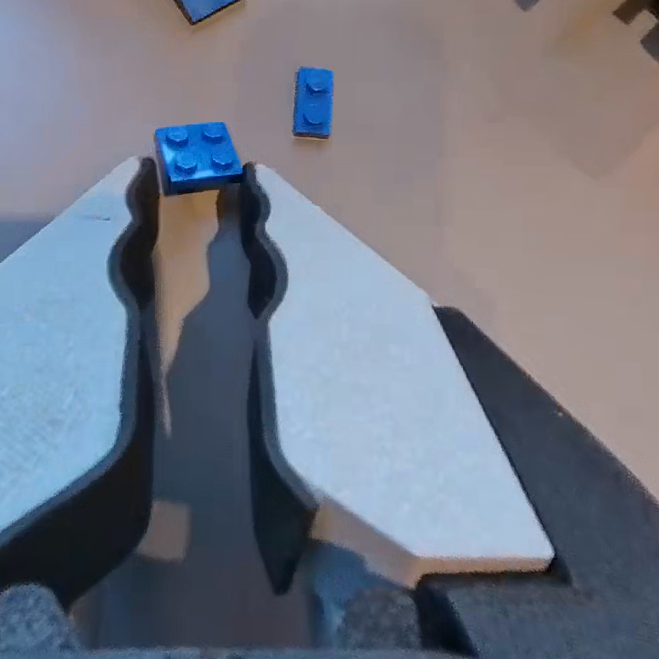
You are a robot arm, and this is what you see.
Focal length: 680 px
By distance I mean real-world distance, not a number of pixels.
A straight line from the point at 125,389 to the point at 166,349 would be 2.6 inches long.
Seen from the camera, of the point at 166,349 and the point at 59,405 the further one is the point at 166,349.
Along the camera's viewing axis, the point at 578,284 is 6.6 inches out.
The camera sees the point at 142,76 at a depth of 5.8 inches.
The estimated distance from the point at 246,540 to the point at 142,76 is 4.1 inches.
